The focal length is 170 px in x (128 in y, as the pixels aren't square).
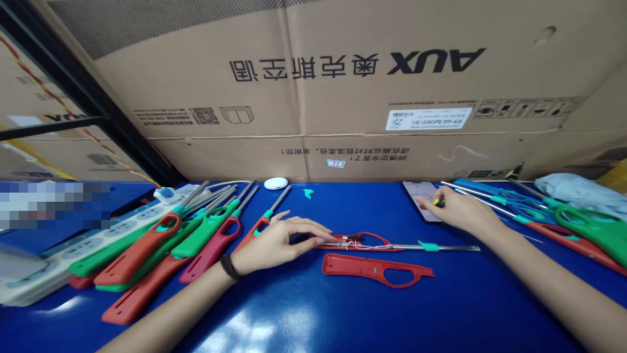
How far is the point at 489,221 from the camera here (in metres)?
0.232

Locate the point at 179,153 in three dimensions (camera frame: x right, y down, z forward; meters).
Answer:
(-0.331, -0.075, 0.445)

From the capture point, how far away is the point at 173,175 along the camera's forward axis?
49.6cm

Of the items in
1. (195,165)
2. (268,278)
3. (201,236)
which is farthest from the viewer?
(195,165)

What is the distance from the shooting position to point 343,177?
1.485 ft

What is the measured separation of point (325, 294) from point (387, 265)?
0.101 metres

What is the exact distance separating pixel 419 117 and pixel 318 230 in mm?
323

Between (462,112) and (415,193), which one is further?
(415,193)

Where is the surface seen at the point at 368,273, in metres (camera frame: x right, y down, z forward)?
(0.078, 0.180, 0.238)

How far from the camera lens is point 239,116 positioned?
0.348m

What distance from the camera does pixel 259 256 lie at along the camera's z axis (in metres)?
0.210

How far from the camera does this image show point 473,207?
0.256 metres

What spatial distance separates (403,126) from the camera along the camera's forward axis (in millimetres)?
329

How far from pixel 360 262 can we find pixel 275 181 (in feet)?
0.986

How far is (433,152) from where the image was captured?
37.3 centimetres

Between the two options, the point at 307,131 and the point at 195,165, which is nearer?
the point at 307,131

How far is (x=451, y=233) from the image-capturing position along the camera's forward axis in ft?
0.968

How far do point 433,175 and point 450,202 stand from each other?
0.590ft

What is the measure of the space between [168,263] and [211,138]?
1.015ft

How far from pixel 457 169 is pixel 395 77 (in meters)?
0.321

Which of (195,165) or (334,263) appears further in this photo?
(195,165)

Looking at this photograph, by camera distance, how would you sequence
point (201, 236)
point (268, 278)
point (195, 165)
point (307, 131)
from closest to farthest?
point (268, 278)
point (201, 236)
point (307, 131)
point (195, 165)

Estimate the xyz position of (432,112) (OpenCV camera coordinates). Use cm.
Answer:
(21.9, -15.5, 30.4)
